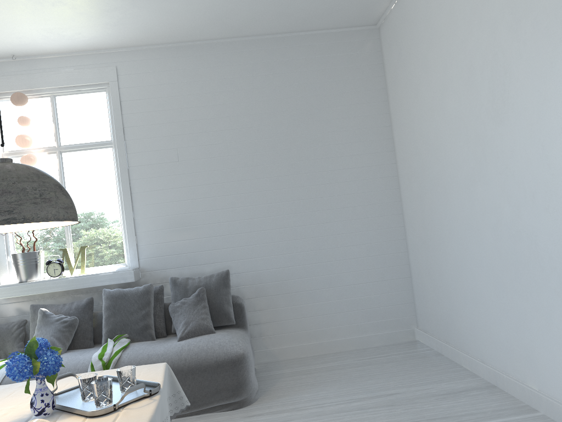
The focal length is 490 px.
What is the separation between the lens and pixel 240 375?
4.09 metres

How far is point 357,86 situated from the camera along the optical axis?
18.6 ft

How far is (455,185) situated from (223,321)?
8.42ft

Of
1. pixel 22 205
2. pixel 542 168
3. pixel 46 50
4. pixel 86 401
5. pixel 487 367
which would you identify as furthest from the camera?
pixel 46 50

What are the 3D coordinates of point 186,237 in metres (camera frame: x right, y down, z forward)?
(-1.06, 0.19, 5.46)

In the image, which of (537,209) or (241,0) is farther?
(241,0)

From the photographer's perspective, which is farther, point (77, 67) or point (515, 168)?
point (77, 67)

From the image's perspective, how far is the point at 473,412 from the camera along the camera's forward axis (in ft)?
11.2

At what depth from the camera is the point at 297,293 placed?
5.53 meters

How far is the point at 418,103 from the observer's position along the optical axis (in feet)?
15.7

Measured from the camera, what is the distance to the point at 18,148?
5413 millimetres

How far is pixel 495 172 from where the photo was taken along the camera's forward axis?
3.53 meters

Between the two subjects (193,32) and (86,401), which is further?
(193,32)

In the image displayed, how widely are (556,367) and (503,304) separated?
25.4 inches

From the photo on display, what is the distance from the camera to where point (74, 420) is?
215cm

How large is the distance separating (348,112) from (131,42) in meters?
2.53

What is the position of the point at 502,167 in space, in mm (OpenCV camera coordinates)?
(1564, -371, 3438)

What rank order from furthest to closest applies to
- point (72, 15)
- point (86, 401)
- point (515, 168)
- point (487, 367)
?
point (72, 15) > point (487, 367) > point (515, 168) > point (86, 401)

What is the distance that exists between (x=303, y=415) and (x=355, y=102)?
11.6 ft

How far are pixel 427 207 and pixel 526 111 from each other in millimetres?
1898

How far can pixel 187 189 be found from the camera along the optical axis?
5.48 m

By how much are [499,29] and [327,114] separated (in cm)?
253

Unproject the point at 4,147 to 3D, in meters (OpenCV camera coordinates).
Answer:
(-3.07, -0.80, 5.39)
